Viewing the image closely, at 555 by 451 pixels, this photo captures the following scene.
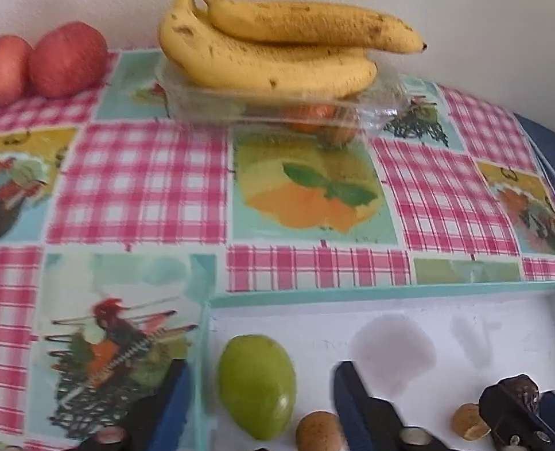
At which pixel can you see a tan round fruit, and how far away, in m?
[319,436], 0.145 m

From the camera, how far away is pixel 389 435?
0.072 meters

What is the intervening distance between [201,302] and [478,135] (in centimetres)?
34.9

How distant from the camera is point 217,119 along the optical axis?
9.33 inches

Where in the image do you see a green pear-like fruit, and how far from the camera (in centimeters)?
(256, 385), 14.4 centimeters

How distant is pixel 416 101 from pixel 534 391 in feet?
0.996

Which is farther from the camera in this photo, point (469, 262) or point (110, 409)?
point (469, 262)

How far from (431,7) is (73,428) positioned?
483 millimetres

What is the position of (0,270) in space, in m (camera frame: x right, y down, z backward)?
(-0.185, 0.023, -0.181)

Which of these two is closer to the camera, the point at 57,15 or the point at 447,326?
the point at 447,326

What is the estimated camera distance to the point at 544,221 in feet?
0.946

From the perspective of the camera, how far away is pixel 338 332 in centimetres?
19.5

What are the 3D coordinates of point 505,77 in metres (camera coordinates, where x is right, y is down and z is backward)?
(0.306, -0.211, -0.372)

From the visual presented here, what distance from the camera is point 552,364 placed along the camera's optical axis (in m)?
0.206

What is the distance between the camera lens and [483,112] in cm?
37.3

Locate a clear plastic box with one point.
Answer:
(282, 104)

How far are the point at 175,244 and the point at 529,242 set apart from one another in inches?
11.66

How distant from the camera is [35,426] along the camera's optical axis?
0.139 m

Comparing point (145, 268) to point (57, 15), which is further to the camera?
point (57, 15)

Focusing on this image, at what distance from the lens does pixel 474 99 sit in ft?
1.258
